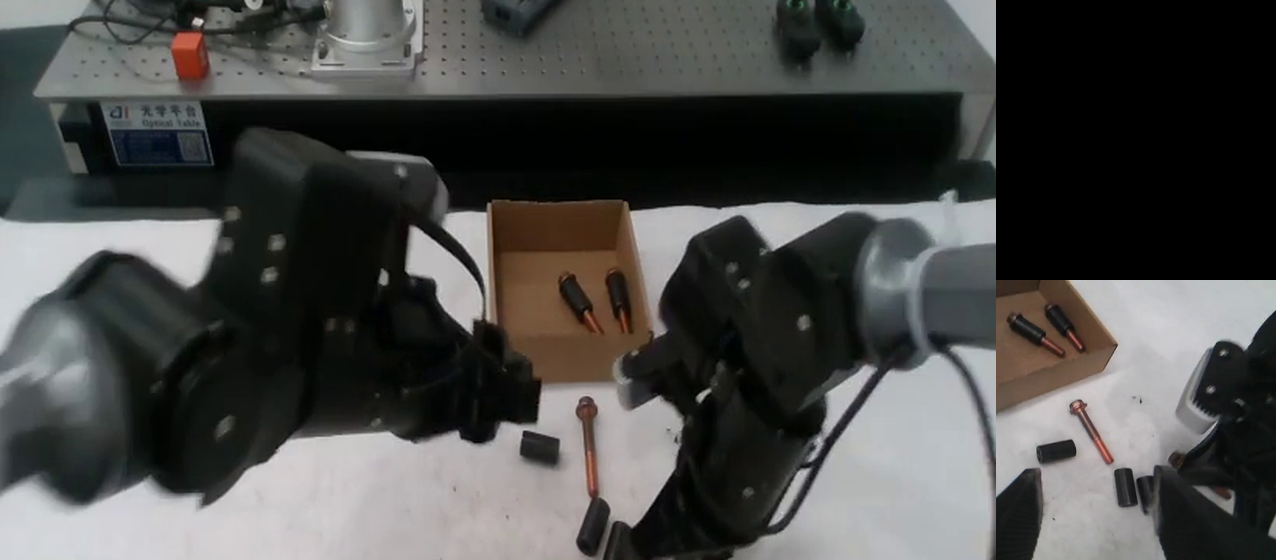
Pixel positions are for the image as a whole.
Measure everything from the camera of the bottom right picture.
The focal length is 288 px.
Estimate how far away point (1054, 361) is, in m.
0.324
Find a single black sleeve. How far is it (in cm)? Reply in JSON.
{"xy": [1056, 451], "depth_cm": 25.6}
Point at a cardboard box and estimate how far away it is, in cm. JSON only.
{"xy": [1047, 377], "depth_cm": 26.7}
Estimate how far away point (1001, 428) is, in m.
0.264
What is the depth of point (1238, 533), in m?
0.071
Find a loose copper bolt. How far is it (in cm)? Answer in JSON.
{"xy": [1091, 431], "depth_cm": 28.5}
